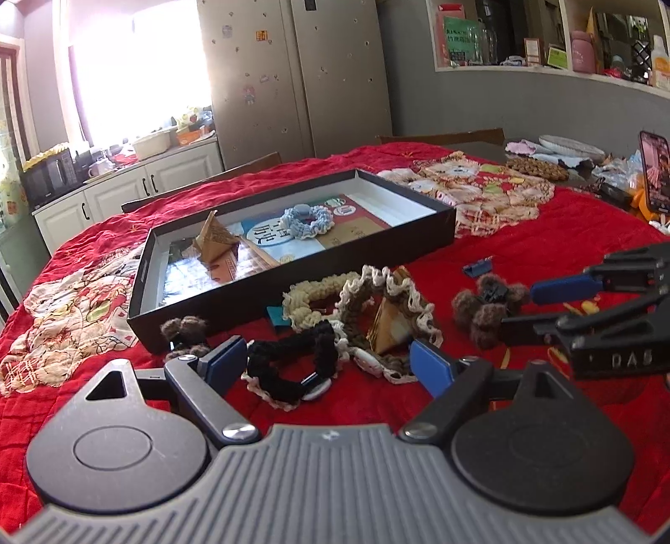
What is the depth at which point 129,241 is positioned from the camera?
0.456m

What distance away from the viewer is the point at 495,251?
29.0cm

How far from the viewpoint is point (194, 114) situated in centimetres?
165.8

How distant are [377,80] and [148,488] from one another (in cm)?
175.5

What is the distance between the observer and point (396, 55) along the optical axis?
1370 millimetres

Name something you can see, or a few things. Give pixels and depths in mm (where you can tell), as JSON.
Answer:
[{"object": "black scrunchie", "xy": [292, 364], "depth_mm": 200}, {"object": "blue scrunchie", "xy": [307, 219]}, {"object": "shallow black box", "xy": [265, 294], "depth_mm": 246}]

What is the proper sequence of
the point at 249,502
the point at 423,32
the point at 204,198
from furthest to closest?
the point at 423,32 > the point at 204,198 > the point at 249,502

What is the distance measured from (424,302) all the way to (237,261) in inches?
8.65

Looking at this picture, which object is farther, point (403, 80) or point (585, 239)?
point (403, 80)

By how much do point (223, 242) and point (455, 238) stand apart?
0.260 m

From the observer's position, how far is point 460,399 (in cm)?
7.2

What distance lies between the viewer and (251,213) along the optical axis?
1.395ft

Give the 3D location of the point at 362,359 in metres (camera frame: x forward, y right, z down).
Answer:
(0.186, 0.019, 0.058)

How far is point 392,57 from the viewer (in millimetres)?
1412

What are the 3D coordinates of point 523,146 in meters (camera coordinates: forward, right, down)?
(0.681, 0.515, -0.321)

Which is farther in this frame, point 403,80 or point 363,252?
point 403,80

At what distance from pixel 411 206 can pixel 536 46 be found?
105.2cm

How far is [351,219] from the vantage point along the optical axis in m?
0.381
